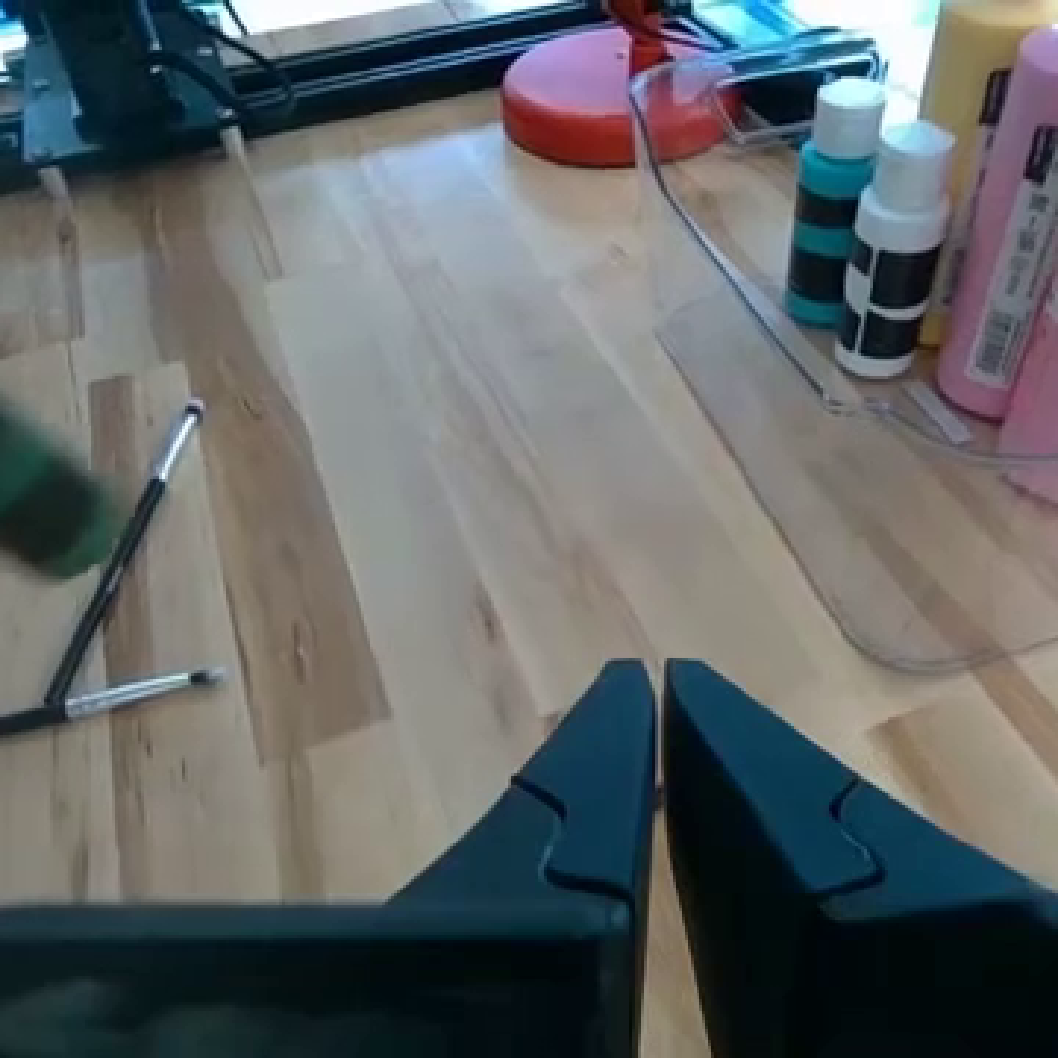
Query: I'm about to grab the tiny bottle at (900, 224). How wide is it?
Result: Around 3.2 cm
